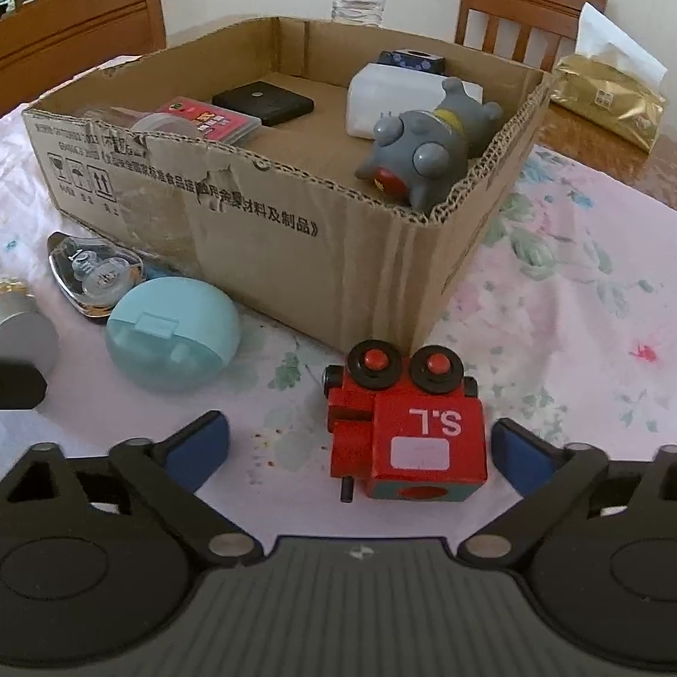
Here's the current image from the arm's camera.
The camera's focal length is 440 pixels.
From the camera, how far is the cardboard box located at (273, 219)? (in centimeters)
13.4 centimeters or so.
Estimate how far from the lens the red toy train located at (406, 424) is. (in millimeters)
The camera is 129 millimeters from the red toy train located at (406, 424).
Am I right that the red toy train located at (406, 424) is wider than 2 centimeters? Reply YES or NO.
YES
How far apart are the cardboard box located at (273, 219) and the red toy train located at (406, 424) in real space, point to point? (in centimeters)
That's roughly 7.6 centimeters.
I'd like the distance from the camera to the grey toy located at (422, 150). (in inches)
It's about 7.4 inches away.
